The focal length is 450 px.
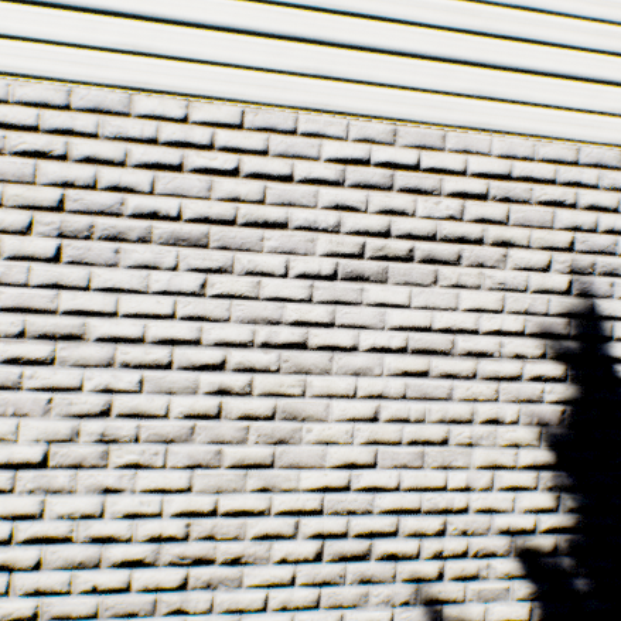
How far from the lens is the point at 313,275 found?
7.36 feet

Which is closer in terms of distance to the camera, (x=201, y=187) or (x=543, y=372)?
(x=201, y=187)

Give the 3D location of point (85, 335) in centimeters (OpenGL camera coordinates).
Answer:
(-103, -11, -219)

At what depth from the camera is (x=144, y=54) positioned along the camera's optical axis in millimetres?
2139

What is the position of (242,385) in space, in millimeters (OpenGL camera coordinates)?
(-320, -357, -2250)

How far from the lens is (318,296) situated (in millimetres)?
2251

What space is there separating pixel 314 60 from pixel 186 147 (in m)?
0.77

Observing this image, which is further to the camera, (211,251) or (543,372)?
(543,372)

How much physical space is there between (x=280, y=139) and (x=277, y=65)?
1.18 ft

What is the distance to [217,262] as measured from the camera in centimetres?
221

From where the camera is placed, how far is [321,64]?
219 cm

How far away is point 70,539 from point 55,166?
67.6 inches

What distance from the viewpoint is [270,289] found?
2.24m

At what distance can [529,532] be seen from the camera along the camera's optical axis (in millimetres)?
2390

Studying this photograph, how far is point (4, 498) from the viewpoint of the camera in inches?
87.0

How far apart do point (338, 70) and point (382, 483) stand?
2091 mm

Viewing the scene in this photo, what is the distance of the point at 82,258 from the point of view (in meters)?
2.17

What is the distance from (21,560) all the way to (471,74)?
10.5ft

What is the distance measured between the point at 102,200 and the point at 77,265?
32 centimetres

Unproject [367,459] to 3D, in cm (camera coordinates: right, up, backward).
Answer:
(29, -74, -231)
